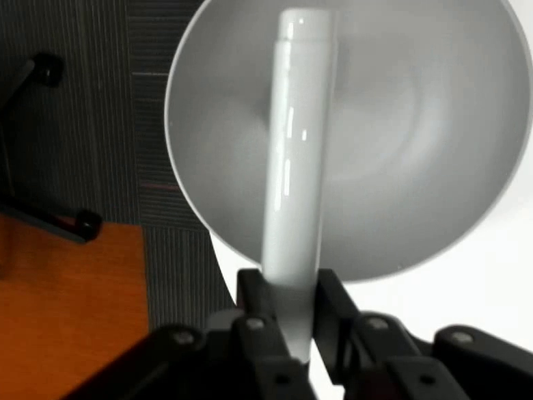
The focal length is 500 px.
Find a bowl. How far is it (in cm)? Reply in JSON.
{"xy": [408, 219], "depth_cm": 27.7}
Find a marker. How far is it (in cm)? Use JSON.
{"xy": [296, 150], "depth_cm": 14.7}
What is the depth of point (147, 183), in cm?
114.9
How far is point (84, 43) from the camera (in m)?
1.07
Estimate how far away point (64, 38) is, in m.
1.08
